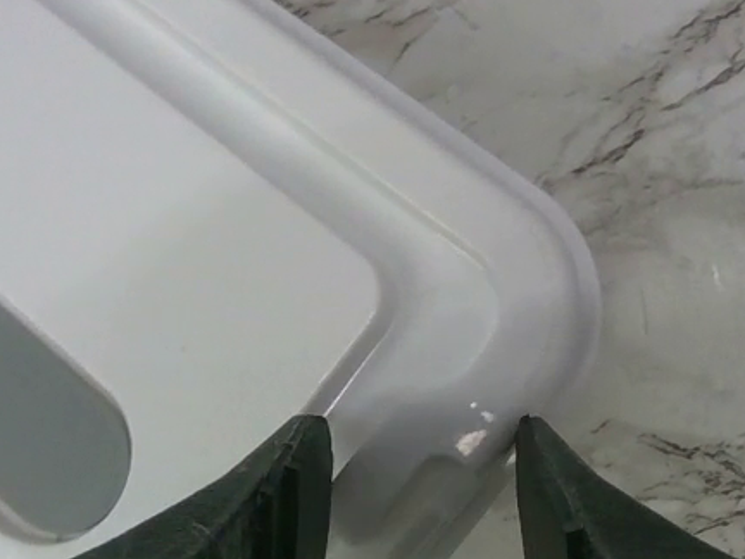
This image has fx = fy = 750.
to reach the lid at [107, 235] do the jaws go right?
No
Range to the lid at [107, 235]? Reply in plain English.
The camera is 18.4 cm from the lid at [107, 235].
